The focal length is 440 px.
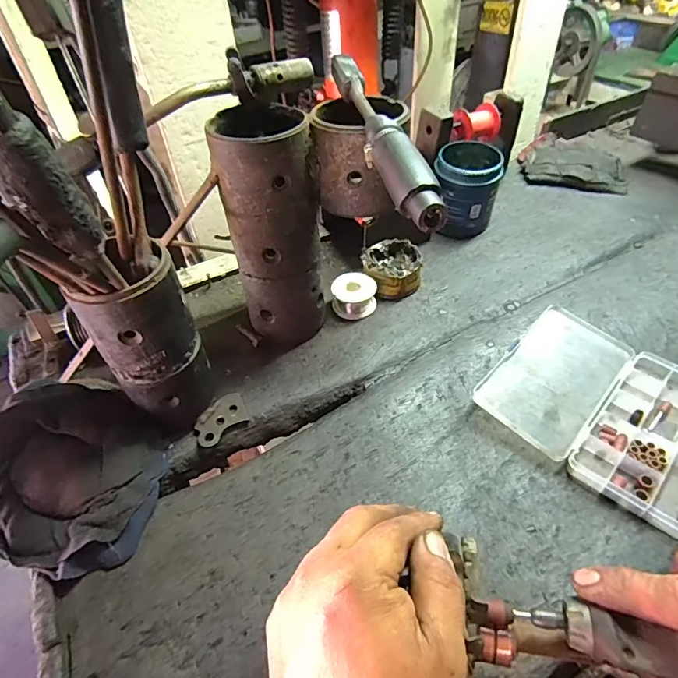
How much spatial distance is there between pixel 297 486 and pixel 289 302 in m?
0.188

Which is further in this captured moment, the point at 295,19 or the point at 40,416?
the point at 295,19

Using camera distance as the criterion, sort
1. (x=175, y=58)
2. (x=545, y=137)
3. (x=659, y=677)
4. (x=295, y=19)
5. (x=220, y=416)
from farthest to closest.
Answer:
(x=545, y=137) → (x=295, y=19) → (x=175, y=58) → (x=220, y=416) → (x=659, y=677)

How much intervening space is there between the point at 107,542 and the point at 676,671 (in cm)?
36.9

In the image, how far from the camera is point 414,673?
0.649ft

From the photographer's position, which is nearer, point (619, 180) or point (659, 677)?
point (659, 677)

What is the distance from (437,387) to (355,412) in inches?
3.60

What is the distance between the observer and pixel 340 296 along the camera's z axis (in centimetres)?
53.2

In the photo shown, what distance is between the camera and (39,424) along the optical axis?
0.380 metres

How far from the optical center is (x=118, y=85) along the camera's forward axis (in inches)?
11.07

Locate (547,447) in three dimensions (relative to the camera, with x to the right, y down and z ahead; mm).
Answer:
(189, 99, 402)

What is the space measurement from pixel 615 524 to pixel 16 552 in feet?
1.568

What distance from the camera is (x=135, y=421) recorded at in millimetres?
414

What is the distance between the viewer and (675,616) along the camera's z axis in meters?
0.211

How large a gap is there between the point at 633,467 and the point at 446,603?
0.855 feet

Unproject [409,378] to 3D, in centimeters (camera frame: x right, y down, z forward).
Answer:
(7.6, 4.2, 47.8)

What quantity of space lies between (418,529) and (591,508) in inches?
8.14

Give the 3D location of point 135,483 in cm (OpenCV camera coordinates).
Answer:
(-17.6, 12.5, 38.4)

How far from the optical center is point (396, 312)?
1.780 ft

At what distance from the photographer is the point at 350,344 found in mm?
510

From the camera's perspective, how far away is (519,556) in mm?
353

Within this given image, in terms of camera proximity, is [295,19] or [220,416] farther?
[295,19]

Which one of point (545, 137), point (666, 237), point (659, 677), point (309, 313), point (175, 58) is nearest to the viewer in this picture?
point (659, 677)
